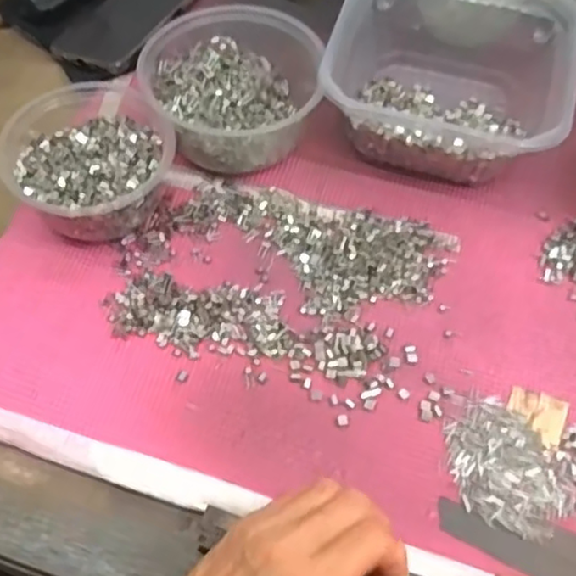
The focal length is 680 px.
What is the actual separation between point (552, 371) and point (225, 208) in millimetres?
251

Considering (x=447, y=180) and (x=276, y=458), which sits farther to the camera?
(x=447, y=180)

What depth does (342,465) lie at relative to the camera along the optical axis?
401mm

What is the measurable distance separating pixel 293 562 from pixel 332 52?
0.34 meters

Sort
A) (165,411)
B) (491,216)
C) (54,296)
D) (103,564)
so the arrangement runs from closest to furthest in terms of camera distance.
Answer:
(103,564) → (165,411) → (54,296) → (491,216)

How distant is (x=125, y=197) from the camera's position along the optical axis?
439mm

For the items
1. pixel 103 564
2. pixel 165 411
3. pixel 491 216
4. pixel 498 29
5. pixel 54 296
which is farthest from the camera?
pixel 498 29

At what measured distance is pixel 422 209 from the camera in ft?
1.66

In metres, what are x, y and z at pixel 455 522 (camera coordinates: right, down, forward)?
(0.096, 0.135, 0.388)

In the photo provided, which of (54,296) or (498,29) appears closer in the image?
(54,296)

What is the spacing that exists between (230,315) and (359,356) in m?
0.09

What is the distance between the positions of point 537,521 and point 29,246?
0.38m

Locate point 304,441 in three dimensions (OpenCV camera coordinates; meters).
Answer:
(0.010, 0.093, 0.409)

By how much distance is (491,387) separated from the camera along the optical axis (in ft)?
1.42

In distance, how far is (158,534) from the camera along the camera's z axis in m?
0.39

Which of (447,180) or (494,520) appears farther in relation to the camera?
(447,180)

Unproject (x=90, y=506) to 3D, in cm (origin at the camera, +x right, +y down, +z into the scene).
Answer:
(-11.6, 12.8, 39.3)

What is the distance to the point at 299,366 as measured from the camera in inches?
17.07

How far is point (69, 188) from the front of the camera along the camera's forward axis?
44.0cm

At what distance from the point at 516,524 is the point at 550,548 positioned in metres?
0.02

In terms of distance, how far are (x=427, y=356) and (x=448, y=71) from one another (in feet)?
0.91

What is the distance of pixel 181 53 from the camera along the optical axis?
20.19 inches

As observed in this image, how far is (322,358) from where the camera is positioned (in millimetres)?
436
